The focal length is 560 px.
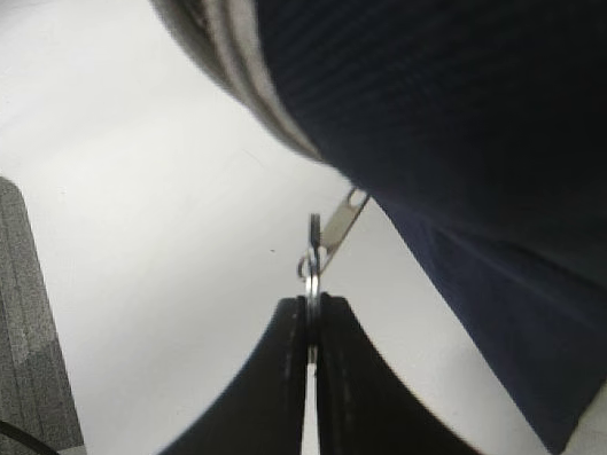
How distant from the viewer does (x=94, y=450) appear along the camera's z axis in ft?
0.775

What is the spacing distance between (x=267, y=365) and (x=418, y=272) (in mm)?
135

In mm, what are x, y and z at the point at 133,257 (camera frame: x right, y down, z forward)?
(-82, 14, 275)

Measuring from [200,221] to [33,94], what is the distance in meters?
0.177

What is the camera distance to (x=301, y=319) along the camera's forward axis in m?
0.105

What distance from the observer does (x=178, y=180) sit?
286 millimetres

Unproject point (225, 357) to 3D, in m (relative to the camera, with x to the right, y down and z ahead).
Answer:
(-0.032, 0.053, 0.232)

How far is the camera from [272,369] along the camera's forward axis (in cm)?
8.9

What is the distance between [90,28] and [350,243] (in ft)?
0.845

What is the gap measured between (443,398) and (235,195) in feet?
0.435

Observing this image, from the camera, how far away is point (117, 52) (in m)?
0.355

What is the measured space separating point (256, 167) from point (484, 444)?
0.155 m

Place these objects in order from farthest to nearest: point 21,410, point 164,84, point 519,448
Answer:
point 21,410, point 164,84, point 519,448

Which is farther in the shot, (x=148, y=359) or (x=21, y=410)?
(x=21, y=410)

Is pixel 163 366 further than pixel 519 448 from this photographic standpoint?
Yes

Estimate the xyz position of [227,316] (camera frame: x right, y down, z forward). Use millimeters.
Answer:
(-32, 38, 240)

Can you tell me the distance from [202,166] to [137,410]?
118 millimetres

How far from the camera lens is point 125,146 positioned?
12.30 inches

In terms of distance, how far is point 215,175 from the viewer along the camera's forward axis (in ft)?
0.912

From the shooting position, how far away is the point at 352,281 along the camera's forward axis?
22.5cm

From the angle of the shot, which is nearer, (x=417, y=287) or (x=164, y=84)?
(x=417, y=287)

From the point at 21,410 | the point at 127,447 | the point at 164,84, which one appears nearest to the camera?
the point at 127,447

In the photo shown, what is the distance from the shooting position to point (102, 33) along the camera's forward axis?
1.213ft
